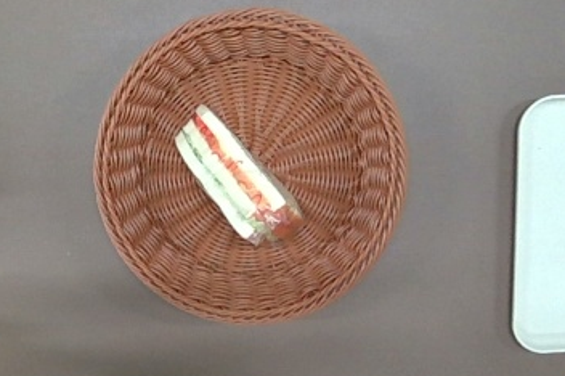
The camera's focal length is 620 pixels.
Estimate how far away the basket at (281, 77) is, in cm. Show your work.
Real size ~ 29.1 cm
Edge pixels: (250, 10), (250, 322)
Size in pixels = 322 - 10 = 312 px
Distance = focal length * real size / size in pixels = 620 * 29.1 / 312 = 57.8 cm
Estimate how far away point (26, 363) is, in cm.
68.8
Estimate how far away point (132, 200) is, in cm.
62.2
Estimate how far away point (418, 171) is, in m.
0.63
